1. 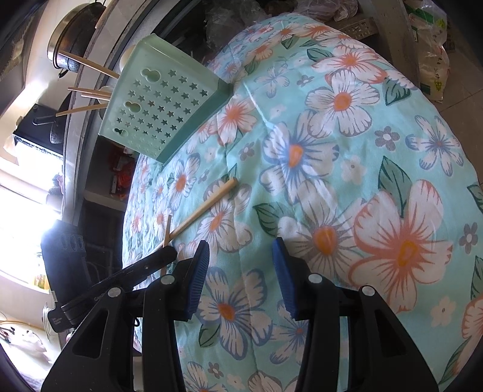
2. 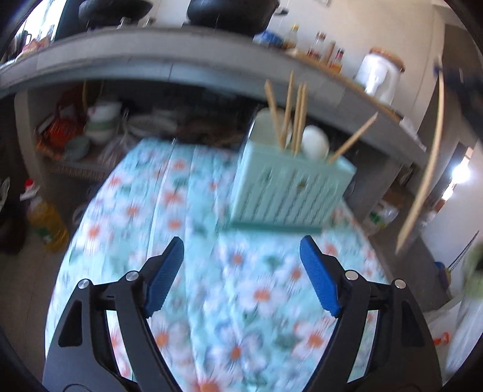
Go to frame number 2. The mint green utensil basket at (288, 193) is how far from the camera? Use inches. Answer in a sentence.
From the lens, the mint green utensil basket at (288, 193) is about 10.7 inches away.
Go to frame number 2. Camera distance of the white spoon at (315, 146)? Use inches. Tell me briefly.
The depth at the white spoon at (315, 146) is 10.9 inches.
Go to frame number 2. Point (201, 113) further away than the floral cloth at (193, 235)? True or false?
True
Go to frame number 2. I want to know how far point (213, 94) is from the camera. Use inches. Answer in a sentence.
Relative to the camera, point (213, 94) sits at a depth of 27.0 inches.
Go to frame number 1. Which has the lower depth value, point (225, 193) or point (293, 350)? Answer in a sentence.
Weighing point (225, 193) against point (293, 350) for camera distance, the nearer is point (293, 350).
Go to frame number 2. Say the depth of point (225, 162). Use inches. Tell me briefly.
Point (225, 162) has a depth from the camera of 17.6 inches.
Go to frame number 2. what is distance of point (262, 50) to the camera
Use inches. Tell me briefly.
The z-distance from the camera to point (262, 50) is 10.8 inches.
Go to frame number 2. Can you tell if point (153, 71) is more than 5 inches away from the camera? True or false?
True
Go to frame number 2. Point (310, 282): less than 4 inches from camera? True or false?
False
